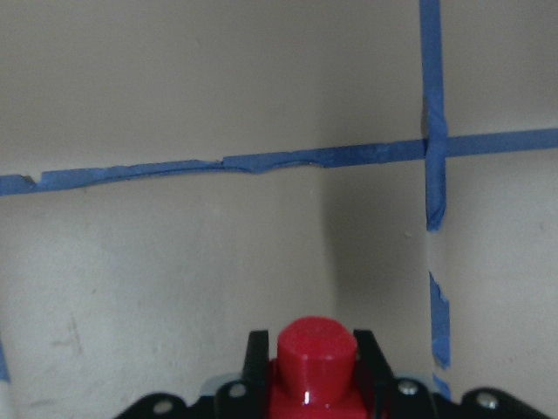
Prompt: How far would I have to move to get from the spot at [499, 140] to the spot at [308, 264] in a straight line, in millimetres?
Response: 115 mm.

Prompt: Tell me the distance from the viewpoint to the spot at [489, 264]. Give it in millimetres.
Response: 215 mm.

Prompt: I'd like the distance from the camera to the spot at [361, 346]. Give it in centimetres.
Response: 13.7 cm.

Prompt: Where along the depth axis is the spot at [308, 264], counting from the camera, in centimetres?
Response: 21.1 cm.

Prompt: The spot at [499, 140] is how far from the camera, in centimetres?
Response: 20.4 cm.

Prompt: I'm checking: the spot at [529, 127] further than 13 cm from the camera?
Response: Yes.

